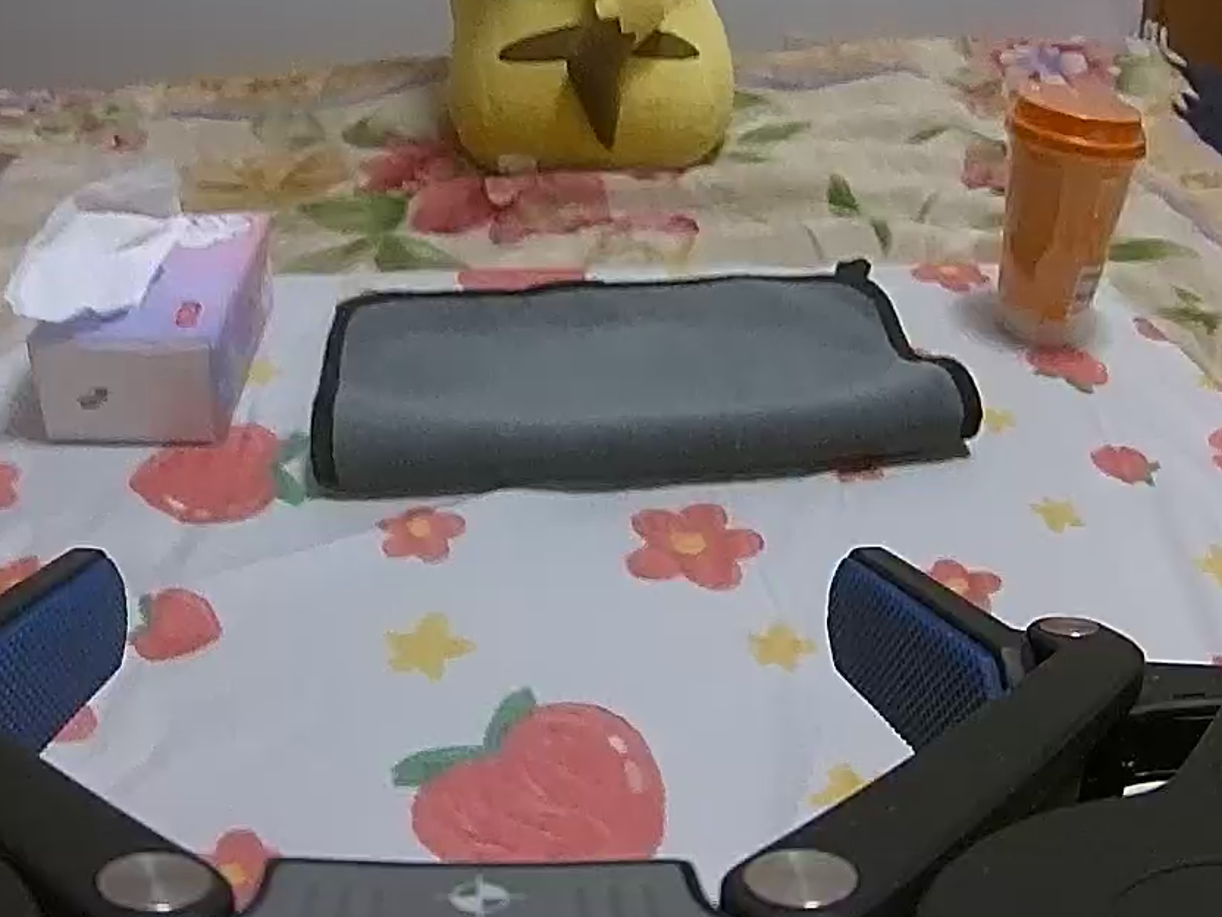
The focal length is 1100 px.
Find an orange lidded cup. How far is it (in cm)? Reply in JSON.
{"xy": [1061, 216], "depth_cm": 52.3}
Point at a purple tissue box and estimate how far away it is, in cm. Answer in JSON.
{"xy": [153, 334], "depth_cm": 46.8}
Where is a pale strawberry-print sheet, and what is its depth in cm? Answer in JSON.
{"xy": [517, 657], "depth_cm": 36.3}
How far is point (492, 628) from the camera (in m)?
0.377
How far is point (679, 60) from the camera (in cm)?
82.4
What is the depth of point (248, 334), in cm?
54.9
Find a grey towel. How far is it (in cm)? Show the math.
Location: (620, 385)
Opposite edges: (314, 403), (956, 362)
Span in the image = sqrt((956 - 314)**2 + (403 - 362)**2) = 643 px
Real span ~ 29.9 cm
Distance from the camera = focal length * real span / span in the image = 1100 * 29.9 / 643 = 51.2 cm
